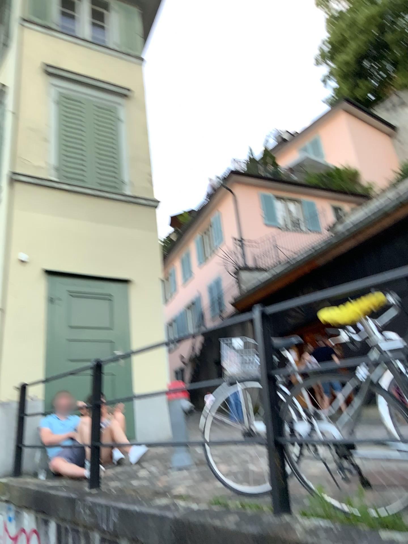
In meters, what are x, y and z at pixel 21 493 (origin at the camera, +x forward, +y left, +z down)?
(3.77, 1.51, 1.89)

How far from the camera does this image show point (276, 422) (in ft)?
9.16

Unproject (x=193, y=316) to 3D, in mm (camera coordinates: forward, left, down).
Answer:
(2740, 59, 305)

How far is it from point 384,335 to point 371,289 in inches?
7.6

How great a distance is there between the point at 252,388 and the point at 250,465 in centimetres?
108

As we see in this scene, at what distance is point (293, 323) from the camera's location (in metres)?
2.21

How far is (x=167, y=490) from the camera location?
3.57 meters

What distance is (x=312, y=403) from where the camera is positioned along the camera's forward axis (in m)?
2.53

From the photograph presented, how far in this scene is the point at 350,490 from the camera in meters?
2.66

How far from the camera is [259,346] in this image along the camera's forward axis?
9.41ft

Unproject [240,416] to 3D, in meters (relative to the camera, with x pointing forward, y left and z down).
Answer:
(2.97, -0.24, 0.99)

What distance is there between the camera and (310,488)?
2.10m

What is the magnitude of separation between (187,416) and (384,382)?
8.08 feet

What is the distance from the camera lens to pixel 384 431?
103 inches

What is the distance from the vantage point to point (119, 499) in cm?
278
